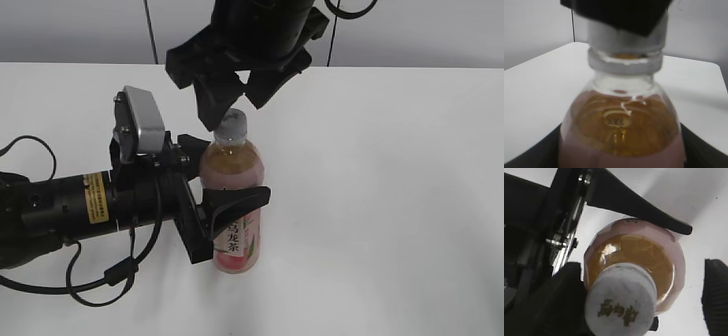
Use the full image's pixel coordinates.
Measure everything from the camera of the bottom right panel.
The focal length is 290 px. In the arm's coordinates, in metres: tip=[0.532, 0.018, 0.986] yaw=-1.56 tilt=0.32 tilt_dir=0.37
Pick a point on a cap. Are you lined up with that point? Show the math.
Cap: pixel (621, 304)
Spot straight below the gripper: (644, 279)
Offset right in the image ≈ -0.009 m
Offset up in the image ≈ -0.009 m
Image right, in the arm's axes = (cos(yaw), sin(yaw)) = (cos(-1.56), sin(-1.56)) = (0.011, -1.000)
Image up, in the arm's axes = (-sin(yaw), cos(yaw)) = (1.000, 0.011)
Move = offset right × image right + offset up × image up = -0.009 × (0.011, -1.000) + (-0.009) × (1.000, 0.011) = (-0.009, 0.009) m
Target = tip + move = (0.532, 0.018) + (-0.009, 0.009) = (0.523, 0.027) m
Distance to move = √((-0.009)² + 0.009²) = 0.013 m
Lined up (within 0.02 m)? 0.013 < 0.02, so yes
